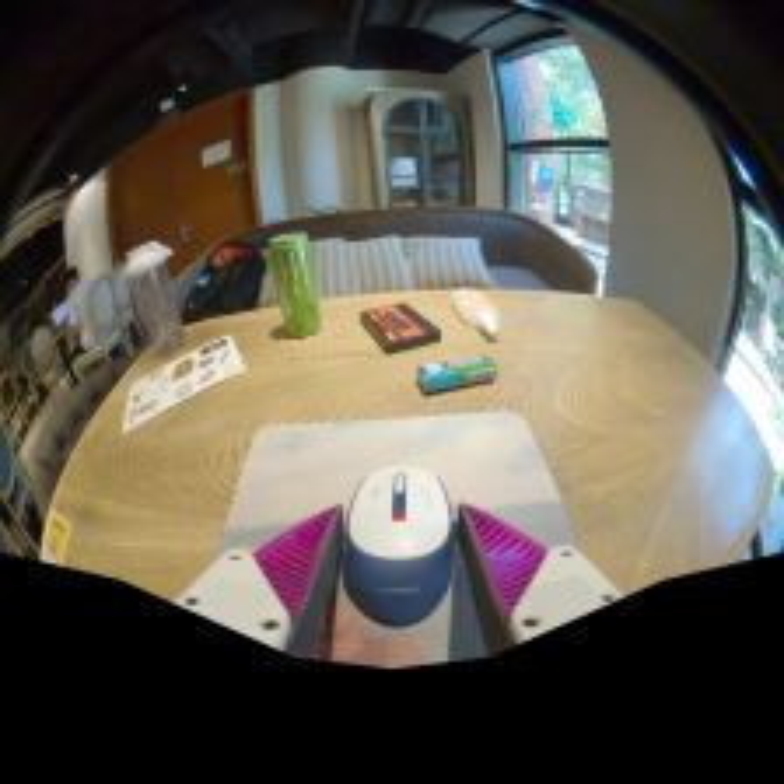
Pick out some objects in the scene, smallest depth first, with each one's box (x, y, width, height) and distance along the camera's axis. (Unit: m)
- mouse pad: [220, 413, 358, 255], 0.239 m
- clear plastic cup: [122, 242, 64, 115], 0.354 m
- green can: [270, 234, 52, 102], 0.380 m
- white sticker sheet: [122, 336, 123, 98], 0.412 m
- black and red box: [360, 304, 81, 50], 0.417 m
- white plastic bottle: [452, 287, 48, 53], 0.452 m
- striped cushion: [259, 238, 157, 70], 1.144 m
- striped cushion: [402, 238, 95, 52], 1.171 m
- black backpack: [182, 242, 84, 80], 1.185 m
- brown sofa: [175, 206, 423, 102], 1.295 m

